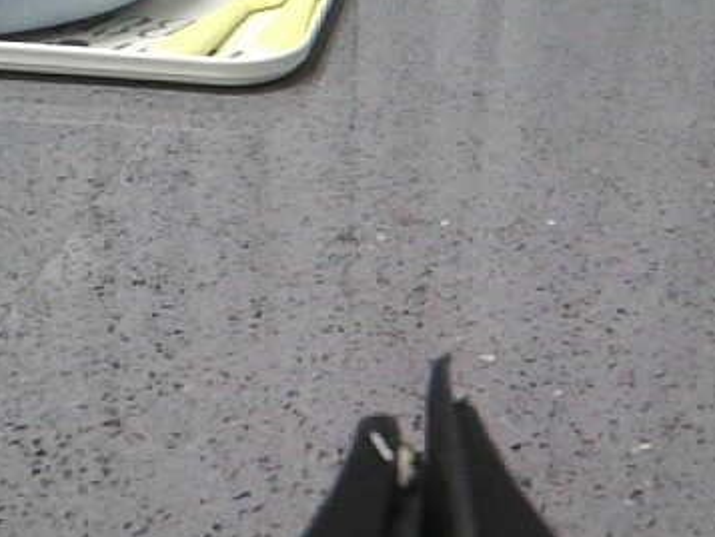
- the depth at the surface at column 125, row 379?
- 9.6in.
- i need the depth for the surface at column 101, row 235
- 11.9in.
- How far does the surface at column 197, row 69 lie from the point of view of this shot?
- 15.5in.
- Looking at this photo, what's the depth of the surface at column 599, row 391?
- 9.5in.
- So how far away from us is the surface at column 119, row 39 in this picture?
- 17.6in.
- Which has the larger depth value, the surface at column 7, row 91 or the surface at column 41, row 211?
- The surface at column 7, row 91.
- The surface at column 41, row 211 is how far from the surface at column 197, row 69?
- 4.2in.
